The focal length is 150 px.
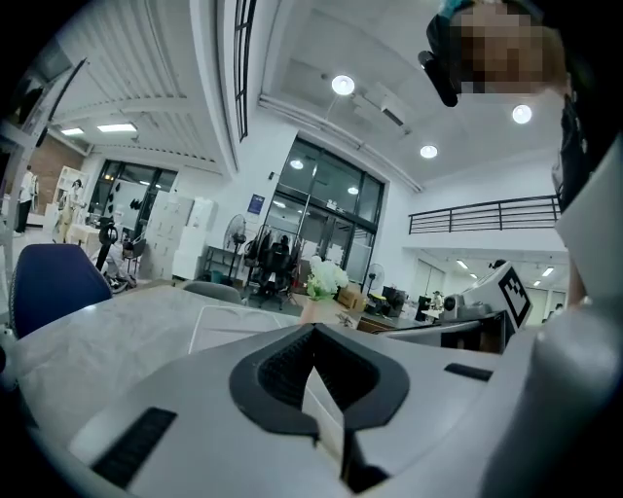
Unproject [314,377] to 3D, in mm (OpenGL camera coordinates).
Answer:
(13, -314, -298)

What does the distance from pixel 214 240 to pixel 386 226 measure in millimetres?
5030

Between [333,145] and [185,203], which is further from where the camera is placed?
[333,145]

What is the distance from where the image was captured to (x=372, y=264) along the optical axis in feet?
14.923

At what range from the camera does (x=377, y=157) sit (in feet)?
13.281

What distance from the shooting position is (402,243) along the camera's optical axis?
482.3 cm

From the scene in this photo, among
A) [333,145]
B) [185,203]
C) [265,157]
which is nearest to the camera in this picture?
[185,203]

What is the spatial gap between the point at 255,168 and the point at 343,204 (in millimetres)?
2741

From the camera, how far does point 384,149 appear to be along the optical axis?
4189 millimetres

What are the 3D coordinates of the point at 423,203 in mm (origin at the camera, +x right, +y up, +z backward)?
(4187, 1750, -4487)

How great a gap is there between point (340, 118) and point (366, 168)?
184.9cm

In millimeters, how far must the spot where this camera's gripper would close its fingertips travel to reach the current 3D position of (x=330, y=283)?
360

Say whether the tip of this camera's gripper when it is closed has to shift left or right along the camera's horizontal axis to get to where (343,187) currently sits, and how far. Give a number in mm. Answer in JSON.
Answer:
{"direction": "right", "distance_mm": 1067}

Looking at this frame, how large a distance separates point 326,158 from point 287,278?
12.979 ft

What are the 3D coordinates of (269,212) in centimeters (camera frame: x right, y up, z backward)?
(-105.2, 100.6, -367.5)

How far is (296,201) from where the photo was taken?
3.935m

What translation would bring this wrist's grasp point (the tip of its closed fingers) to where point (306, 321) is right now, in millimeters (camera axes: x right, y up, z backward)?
(-22, -215, -421)

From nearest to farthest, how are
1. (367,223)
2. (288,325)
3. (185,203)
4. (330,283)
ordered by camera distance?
(330,283)
(288,325)
(185,203)
(367,223)

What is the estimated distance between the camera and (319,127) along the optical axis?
3.517 meters

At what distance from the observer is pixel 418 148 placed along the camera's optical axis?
3692 mm

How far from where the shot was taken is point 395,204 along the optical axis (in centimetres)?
472.5

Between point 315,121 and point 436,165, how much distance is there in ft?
14.462

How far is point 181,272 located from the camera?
2.337 m

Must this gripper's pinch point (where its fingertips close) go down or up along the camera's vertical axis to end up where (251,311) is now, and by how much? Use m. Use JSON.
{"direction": "down", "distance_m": 0.126}

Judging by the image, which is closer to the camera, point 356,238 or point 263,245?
point 263,245

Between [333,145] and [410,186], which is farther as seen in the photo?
[410,186]

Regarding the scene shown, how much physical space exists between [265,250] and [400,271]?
467.2 centimetres
